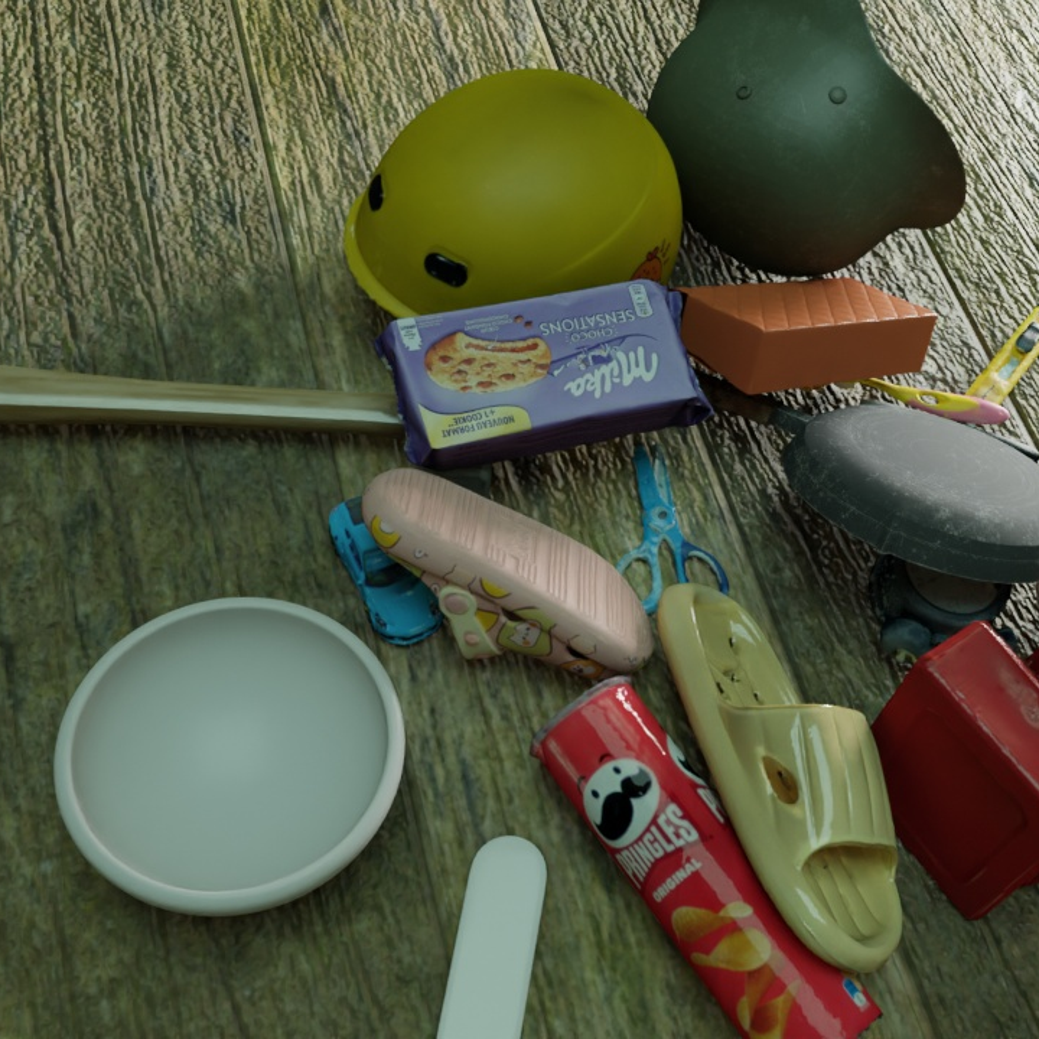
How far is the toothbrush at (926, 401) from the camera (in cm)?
97.5
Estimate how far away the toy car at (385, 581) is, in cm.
82.2
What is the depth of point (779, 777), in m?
0.72
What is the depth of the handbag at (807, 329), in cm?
93.0
